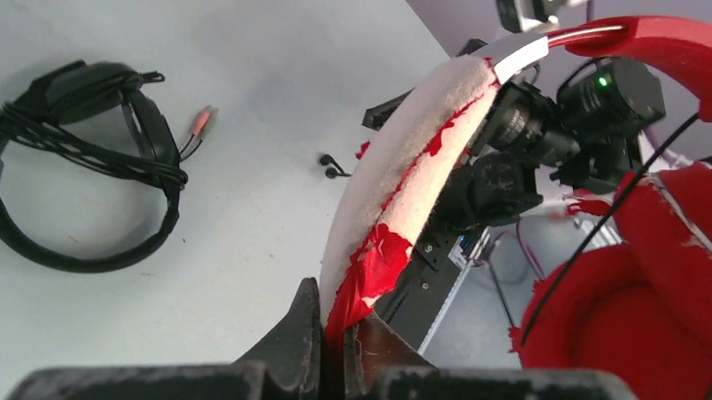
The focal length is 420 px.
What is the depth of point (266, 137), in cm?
51.6
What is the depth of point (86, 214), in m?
0.397
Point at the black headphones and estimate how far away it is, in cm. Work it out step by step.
Pixel: (79, 90)
Edges: (54, 70), (102, 271)
Span in the image = √((102 − 54)² + (271 − 70)²) = 207 px
Real span ≈ 18.1 cm
Depth = focal length × real span ÷ span in the image = 420 × 18.1 ÷ 207 = 36.7 cm
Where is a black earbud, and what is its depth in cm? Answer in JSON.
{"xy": [333, 171], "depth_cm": 55.1}
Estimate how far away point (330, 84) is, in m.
0.585
